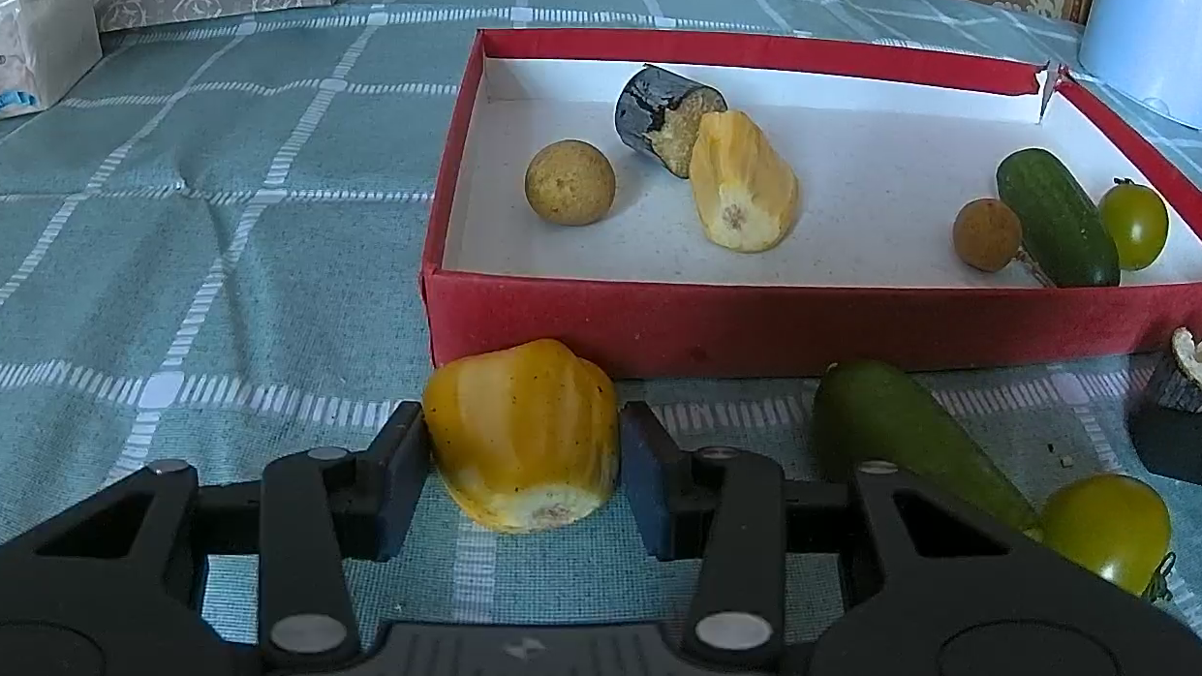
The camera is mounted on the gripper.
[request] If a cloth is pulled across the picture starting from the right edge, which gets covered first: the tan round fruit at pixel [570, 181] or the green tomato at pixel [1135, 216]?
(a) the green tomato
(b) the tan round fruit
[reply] (a)
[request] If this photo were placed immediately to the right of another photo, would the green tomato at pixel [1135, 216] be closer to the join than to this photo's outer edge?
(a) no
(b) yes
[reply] (a)
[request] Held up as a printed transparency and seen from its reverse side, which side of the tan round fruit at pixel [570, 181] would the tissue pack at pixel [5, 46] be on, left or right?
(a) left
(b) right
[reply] (b)
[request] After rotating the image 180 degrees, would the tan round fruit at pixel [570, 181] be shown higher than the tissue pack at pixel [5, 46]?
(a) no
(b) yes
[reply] (b)
